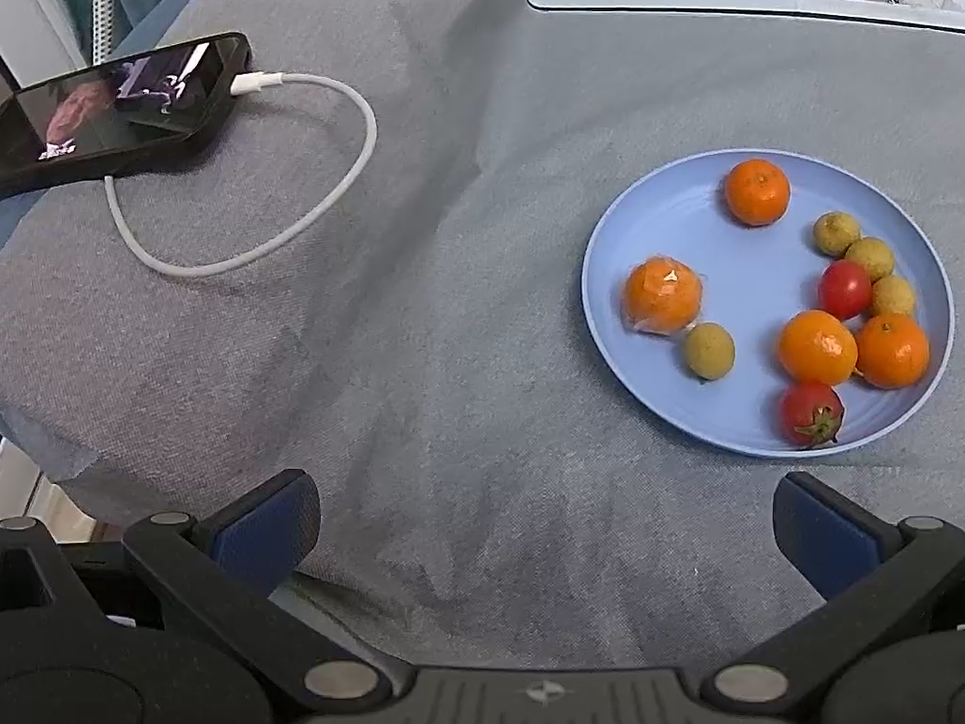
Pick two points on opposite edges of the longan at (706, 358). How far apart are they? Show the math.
True span ≈ 2.8 cm
Edges: (706, 323), (706, 381)
Apparent span = 381 − 323 = 58 px
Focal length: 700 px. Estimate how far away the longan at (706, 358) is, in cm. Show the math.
Depth = focal length × true span / apparent span = 700 × 2.8 / 58 = 33.8 cm
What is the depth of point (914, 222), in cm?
38.8
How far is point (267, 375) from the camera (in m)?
0.25
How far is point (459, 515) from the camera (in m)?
0.31
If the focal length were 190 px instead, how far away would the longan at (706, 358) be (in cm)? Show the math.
Depth = focal length × true span / apparent span = 190 × 2.8 / 58 = 9.2 cm
